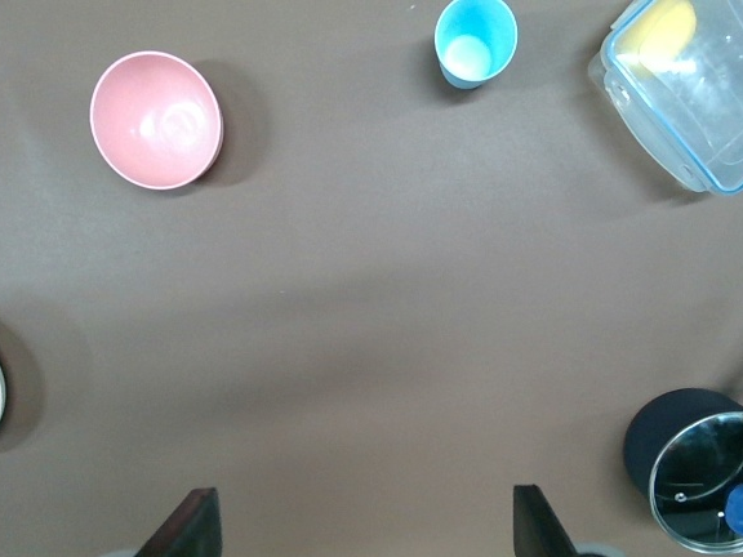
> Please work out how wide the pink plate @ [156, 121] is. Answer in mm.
I'd put it at 131 millimeters.
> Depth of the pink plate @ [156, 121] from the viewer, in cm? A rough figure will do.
The camera is 55 centimeters from the pink plate @ [156, 121].
